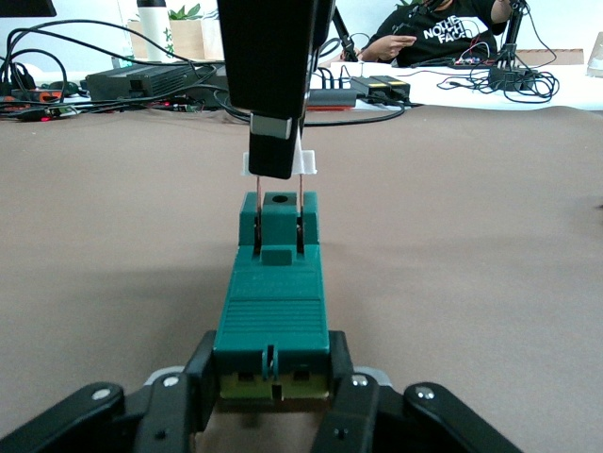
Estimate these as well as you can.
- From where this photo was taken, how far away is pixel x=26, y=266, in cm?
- around 23.2 cm
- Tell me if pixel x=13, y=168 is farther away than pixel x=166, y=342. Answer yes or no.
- yes
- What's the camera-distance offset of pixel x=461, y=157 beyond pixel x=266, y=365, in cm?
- around 26.7 cm
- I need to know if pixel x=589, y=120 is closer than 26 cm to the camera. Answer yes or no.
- no
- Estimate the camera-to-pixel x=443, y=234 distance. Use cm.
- around 25.7 cm
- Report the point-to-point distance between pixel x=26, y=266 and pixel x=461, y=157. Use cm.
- around 40.1 cm
